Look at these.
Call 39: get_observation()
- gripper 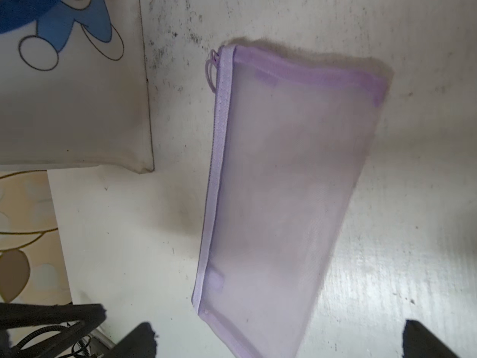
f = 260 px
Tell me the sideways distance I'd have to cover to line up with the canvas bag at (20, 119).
20.7 cm left
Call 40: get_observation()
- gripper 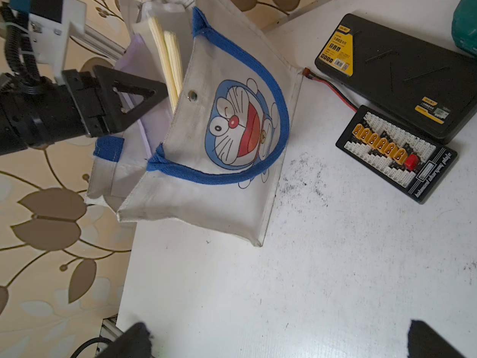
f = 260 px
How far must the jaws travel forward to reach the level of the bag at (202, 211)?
25.5 cm
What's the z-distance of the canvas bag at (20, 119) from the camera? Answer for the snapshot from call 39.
20.7 cm
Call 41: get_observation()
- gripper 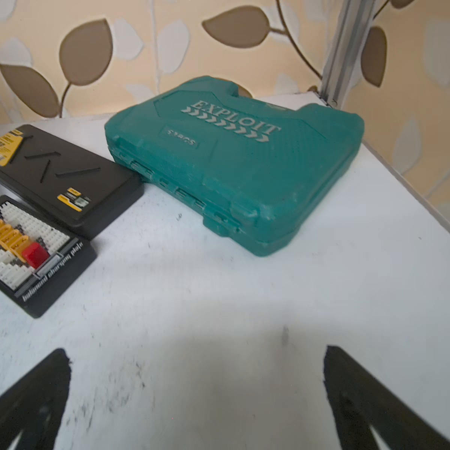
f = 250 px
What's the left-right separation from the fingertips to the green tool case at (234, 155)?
3.7 cm right
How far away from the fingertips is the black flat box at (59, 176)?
25.5 cm
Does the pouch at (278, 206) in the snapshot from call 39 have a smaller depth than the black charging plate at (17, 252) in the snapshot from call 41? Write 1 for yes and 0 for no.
1
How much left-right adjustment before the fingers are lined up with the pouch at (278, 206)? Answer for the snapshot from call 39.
0.2 cm right
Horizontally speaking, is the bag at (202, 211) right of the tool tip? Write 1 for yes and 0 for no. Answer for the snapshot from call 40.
0
